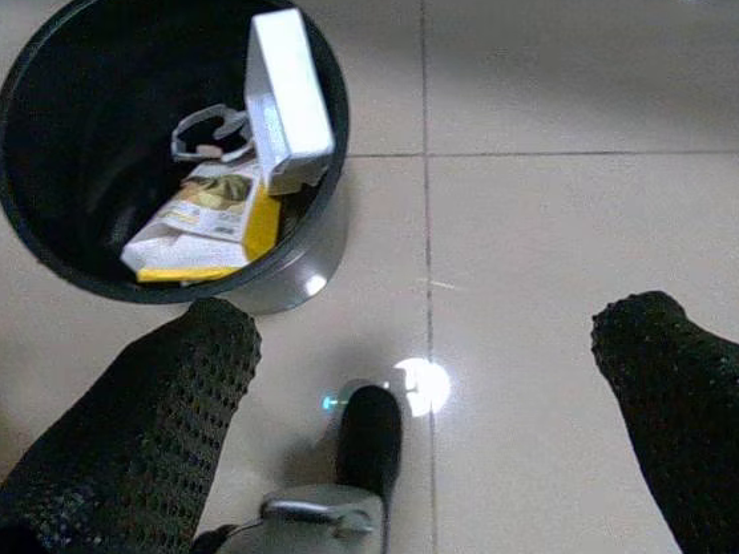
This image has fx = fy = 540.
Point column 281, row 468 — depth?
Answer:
23.4 inches
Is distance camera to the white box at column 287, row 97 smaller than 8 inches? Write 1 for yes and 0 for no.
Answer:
0
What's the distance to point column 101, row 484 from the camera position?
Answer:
2.3 inches
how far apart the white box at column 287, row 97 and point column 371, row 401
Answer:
13.3 inches
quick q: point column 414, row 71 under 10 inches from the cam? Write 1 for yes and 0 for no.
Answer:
0
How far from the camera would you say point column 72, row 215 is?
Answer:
17.2 inches
